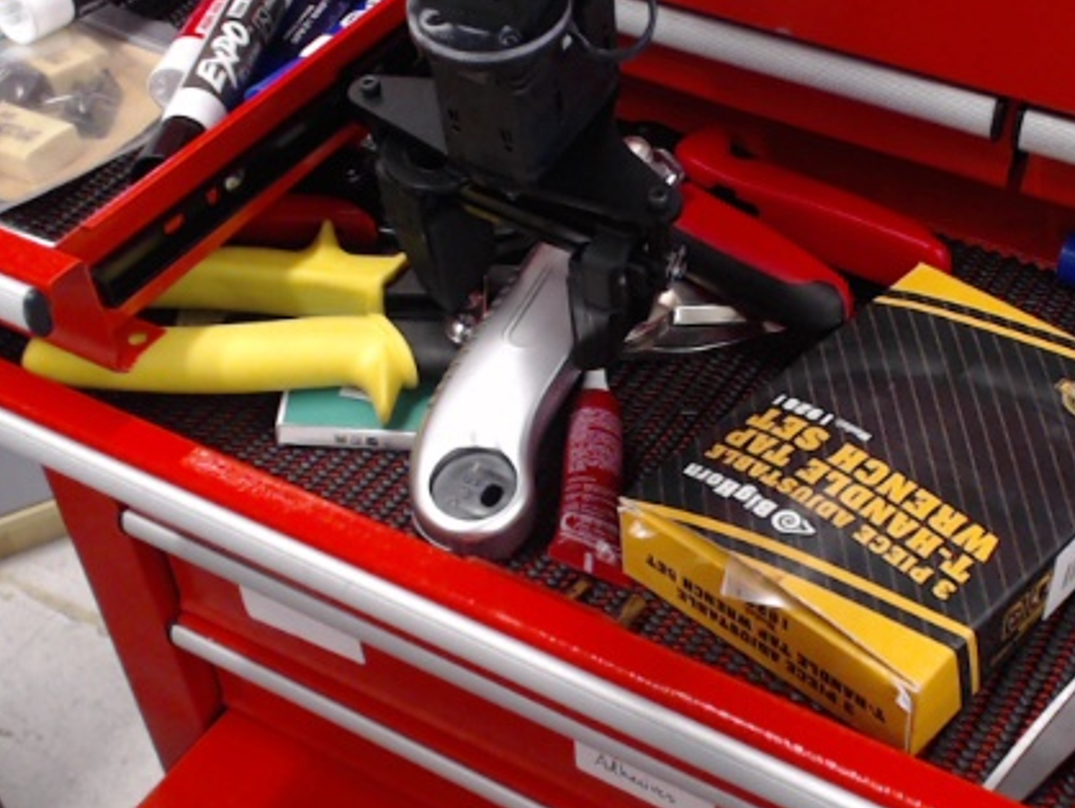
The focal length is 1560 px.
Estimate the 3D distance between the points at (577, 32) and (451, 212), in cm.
8.2
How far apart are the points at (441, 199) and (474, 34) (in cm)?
8.3
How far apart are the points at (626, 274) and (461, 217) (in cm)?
7.1
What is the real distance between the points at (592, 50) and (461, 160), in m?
0.04
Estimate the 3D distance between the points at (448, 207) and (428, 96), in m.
0.04
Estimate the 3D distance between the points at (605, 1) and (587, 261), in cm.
6.6
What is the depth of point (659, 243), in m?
0.41
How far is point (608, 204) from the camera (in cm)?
40.0
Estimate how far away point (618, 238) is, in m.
0.41
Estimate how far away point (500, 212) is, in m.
0.43
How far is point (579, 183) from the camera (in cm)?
40.4
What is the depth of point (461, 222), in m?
0.46
